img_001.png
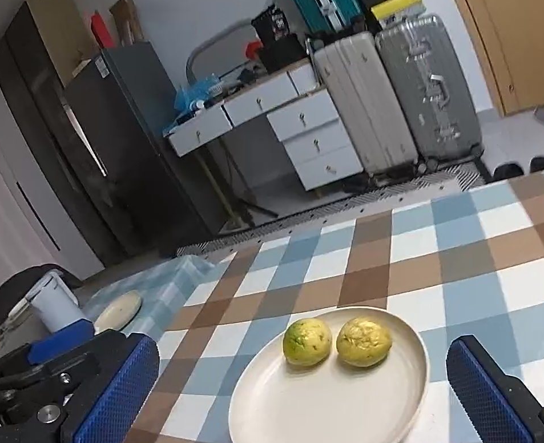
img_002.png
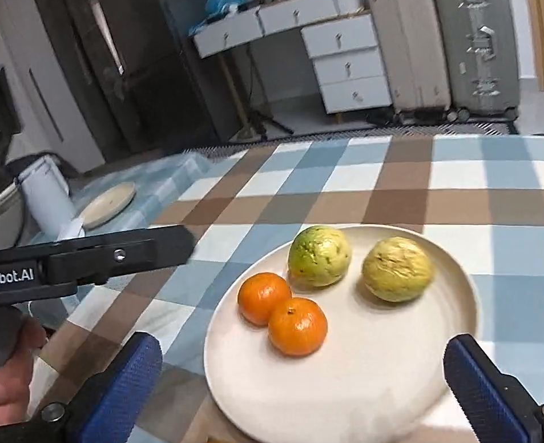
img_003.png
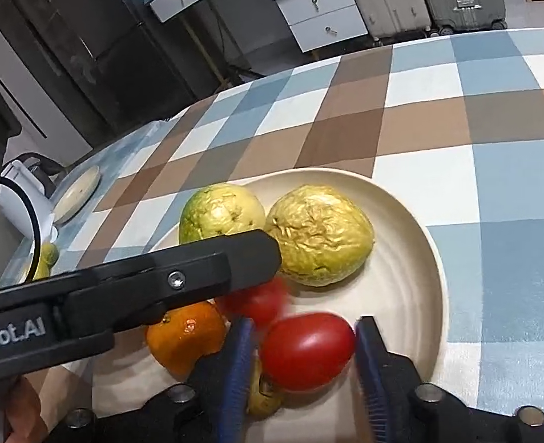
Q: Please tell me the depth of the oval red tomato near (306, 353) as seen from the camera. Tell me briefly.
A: 109 mm from the camera.
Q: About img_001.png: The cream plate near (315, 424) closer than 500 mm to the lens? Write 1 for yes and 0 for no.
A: 1
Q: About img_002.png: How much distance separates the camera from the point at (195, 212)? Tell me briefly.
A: Roughly 524 mm.
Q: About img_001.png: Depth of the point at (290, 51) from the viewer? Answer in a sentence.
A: It's roughly 1791 mm from the lens.
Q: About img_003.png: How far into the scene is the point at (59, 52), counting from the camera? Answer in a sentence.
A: It's 2279 mm away.
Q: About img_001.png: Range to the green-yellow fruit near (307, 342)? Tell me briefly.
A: Roughly 348 mm.
